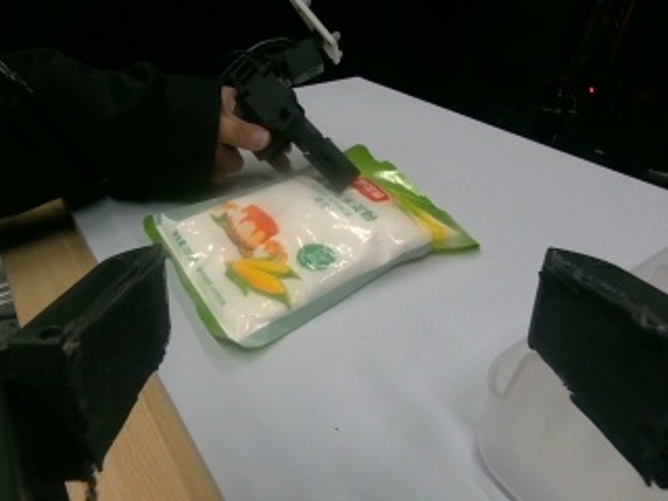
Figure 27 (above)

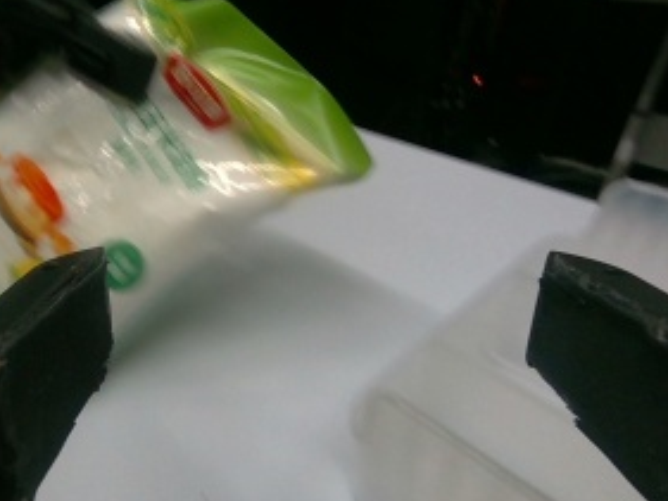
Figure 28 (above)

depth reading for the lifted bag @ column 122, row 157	24 cm
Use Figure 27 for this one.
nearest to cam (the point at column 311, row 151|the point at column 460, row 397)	the point at column 460, row 397
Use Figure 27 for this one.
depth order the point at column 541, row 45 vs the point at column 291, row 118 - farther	the point at column 541, row 45
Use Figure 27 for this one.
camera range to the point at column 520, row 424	18 cm
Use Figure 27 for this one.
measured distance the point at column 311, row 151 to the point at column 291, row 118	3 cm
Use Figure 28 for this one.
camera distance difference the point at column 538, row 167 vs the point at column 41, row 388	191 cm
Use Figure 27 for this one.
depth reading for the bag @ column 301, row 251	31 cm
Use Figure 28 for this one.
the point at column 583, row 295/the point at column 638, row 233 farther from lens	the point at column 638, row 233
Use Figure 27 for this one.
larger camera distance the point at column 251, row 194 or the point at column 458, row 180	the point at column 458, row 180
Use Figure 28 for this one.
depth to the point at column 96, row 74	23 cm
